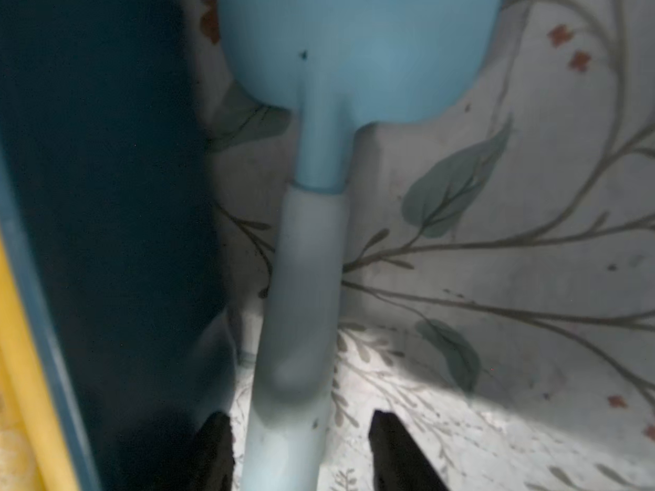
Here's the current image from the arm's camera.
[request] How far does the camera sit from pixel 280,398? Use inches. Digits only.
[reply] 4.0
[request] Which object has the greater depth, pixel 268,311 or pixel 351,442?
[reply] pixel 351,442
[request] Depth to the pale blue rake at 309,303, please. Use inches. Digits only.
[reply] 3.7
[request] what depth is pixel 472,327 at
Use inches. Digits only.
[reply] 4.1
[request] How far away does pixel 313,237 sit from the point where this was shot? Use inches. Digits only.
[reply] 3.5
